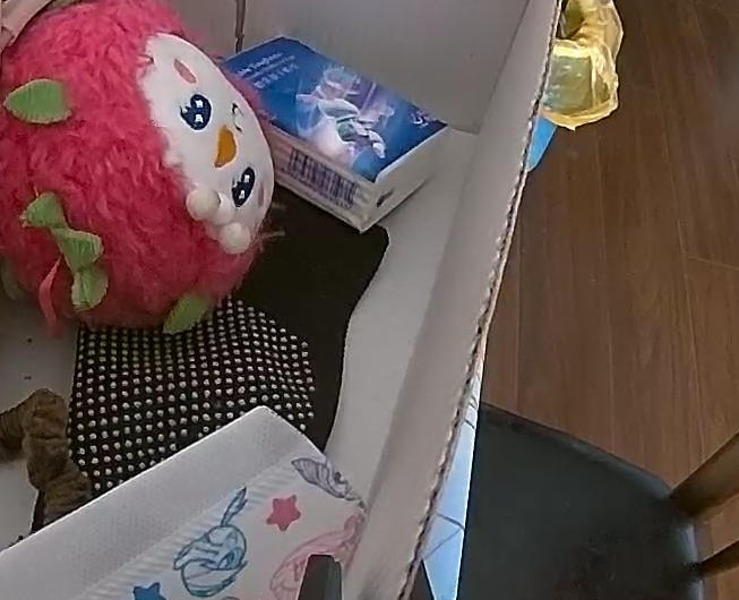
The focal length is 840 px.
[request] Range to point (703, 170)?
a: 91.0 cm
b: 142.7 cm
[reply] b: 142.7 cm
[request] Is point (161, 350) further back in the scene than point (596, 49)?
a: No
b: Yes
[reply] a: No
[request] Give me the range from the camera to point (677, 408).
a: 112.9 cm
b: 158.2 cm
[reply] a: 112.9 cm
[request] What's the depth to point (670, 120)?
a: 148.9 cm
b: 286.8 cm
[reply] a: 148.9 cm
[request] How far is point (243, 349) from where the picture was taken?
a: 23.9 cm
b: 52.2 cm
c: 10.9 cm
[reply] a: 23.9 cm
